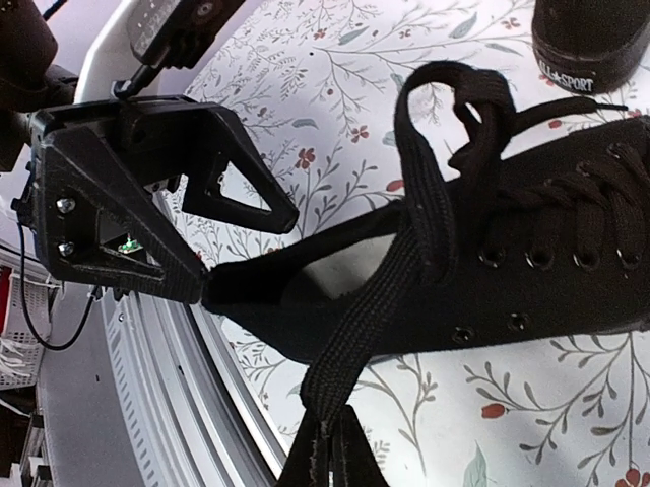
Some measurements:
the point at (106,455) distance to camera = 0.282 metres.
the point at (191,430) depth (from camera) = 0.223 metres.
sensor-to-point at (368,136) distance = 0.224 metres.
the point at (464,432) ↔ the point at (191,430) distance = 0.197 metres.
d(the point at (593,37), the point at (236,56)) = 0.415 metres.
